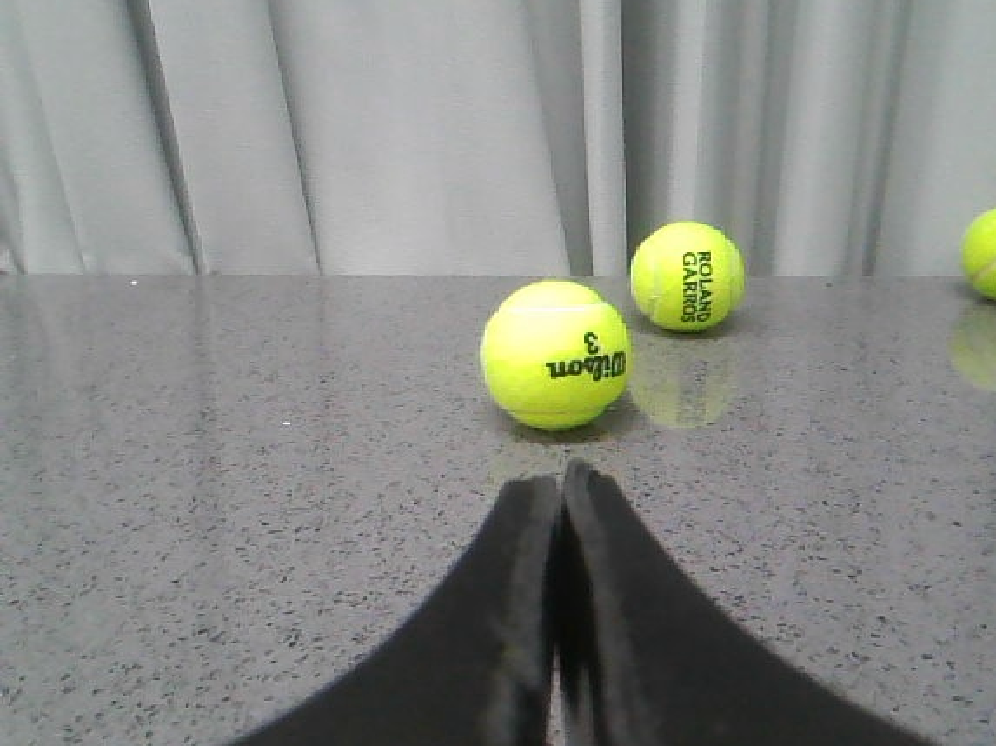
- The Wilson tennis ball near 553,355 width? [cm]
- 6.5 cm.
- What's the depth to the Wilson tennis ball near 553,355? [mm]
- 361 mm.
